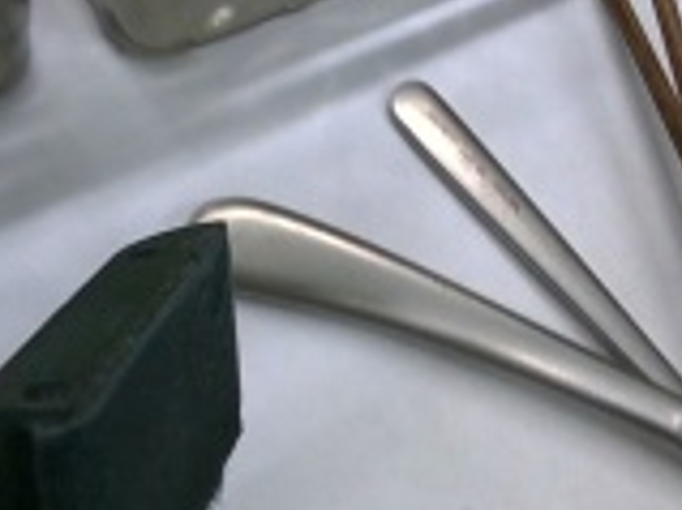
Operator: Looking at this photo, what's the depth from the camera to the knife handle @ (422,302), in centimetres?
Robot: 18.9 cm from the camera.
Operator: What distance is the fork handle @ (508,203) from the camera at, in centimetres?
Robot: I'd estimate 20.5 cm.
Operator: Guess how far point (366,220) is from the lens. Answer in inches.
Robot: Depth: 7.7 in.
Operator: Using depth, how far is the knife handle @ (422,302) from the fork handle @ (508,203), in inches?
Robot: It's about 1.3 in.
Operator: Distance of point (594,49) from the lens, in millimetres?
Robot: I'd estimate 231 mm.
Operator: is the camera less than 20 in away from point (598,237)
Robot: yes
